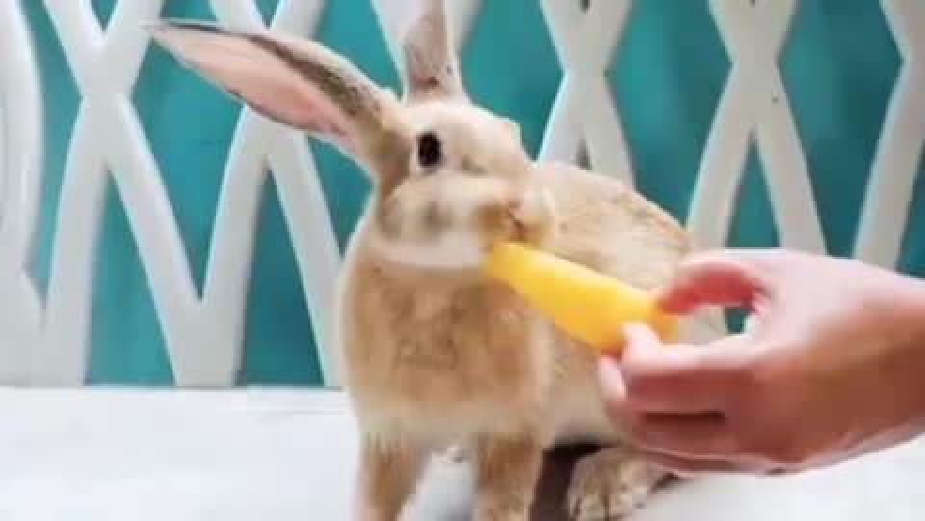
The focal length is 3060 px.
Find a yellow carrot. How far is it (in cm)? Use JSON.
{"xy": [579, 296], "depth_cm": 129.8}
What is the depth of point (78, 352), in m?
1.839
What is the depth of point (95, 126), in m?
1.812
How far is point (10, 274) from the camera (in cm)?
183.9
